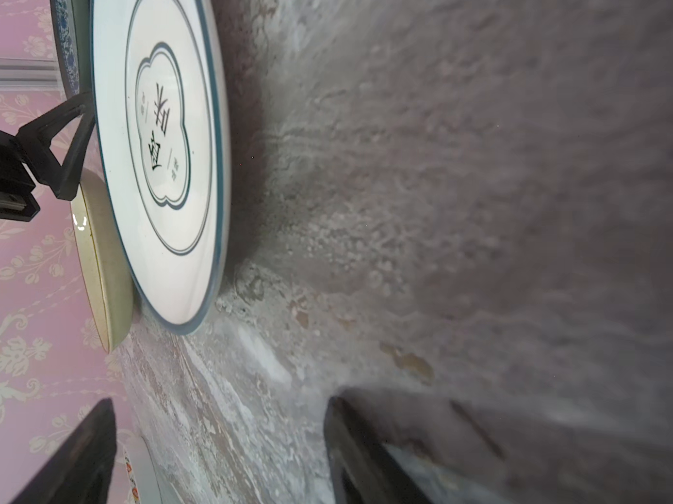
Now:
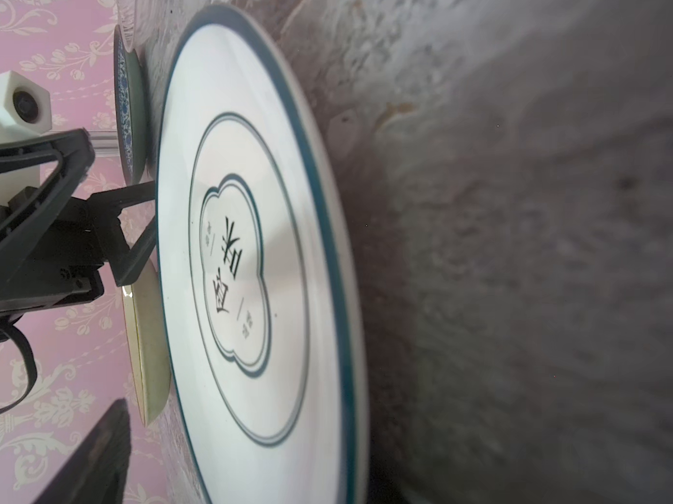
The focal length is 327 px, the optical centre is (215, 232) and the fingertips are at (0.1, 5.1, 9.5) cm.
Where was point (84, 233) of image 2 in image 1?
[16, 160]
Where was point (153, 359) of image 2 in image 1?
[114, 278]
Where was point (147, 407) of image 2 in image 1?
[111, 335]
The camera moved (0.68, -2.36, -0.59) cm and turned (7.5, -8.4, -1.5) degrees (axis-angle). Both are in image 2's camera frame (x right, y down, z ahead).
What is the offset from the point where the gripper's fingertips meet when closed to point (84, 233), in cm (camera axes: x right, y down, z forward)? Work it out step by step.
Match in image 1: (16, 160)
Lens distortion: small, but non-square pixels can throw off triangulation
Estimated depth ≈ 23.3 cm
Right of the camera = (x - centre x) × depth / focal length = (84 - 215) × 23.3 / 327 = -9.3 cm
Down from the camera = (y - centre y) × depth / focal length = (233 - 232) × 23.3 / 327 = 0.1 cm
From the fingertips = (right, down, depth) - fingertips = (-9.3, 0.1, 23.3) - (0.1, 5.1, 9.5) = (-9.4, -5.0, 13.8) cm
If I closed now, would that point be between the fingertips? no
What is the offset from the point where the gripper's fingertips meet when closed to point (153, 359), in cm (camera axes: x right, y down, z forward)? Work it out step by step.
Match in image 1: (114, 278)
Lens distortion: small, but non-square pixels can throw off triangulation
Estimated depth ≈ 26.8 cm
Right of the camera ≈ -5.1 cm
Down from the camera ≈ 9.7 cm
From the fingertips = (right, down, depth) - fingertips = (-5.1, 9.7, 26.8) - (0.1, 5.1, 9.5) = (-5.2, 4.6, 17.3) cm
If I closed now, would that point be between the fingertips? no
